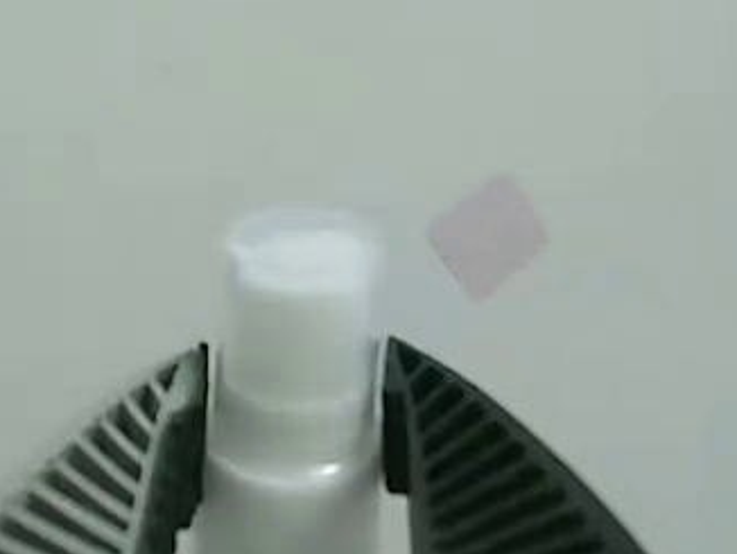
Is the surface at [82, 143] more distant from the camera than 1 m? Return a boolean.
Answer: False
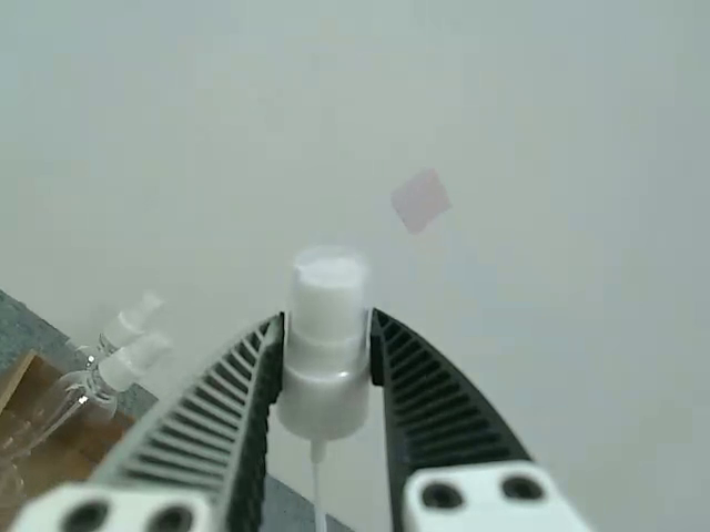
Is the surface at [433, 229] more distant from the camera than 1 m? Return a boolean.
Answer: False
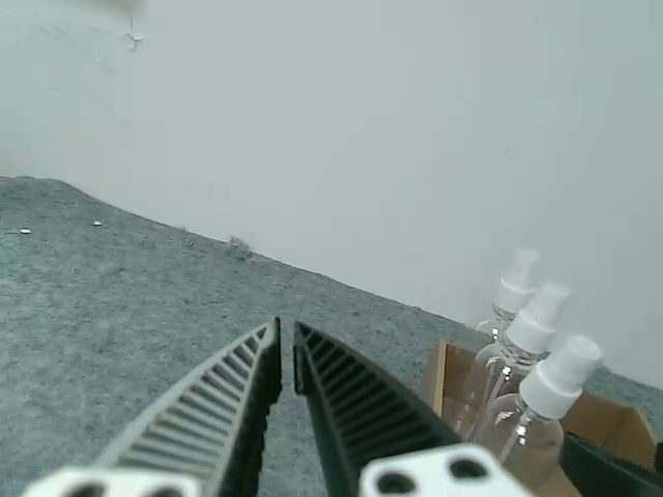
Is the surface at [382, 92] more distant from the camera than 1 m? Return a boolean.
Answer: False
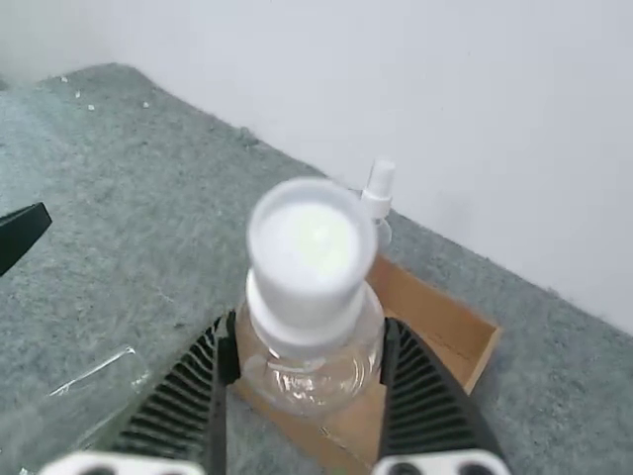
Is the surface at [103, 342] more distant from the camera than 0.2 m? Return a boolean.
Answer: True
